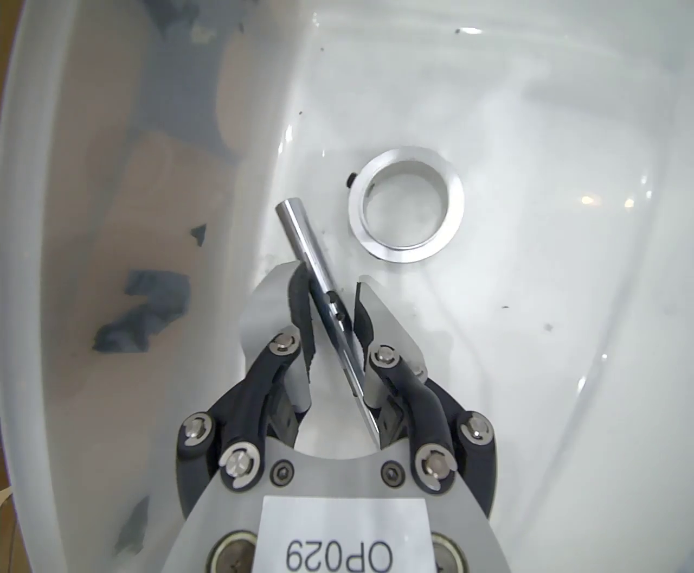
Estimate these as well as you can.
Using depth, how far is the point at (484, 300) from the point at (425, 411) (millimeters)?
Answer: 72 mm
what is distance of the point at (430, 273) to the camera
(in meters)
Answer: 0.122 m
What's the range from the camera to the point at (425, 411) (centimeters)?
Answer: 7.0 cm
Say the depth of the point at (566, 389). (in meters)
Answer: 0.116 m
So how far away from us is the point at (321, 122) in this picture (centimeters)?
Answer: 12.3 cm
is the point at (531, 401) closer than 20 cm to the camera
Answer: yes
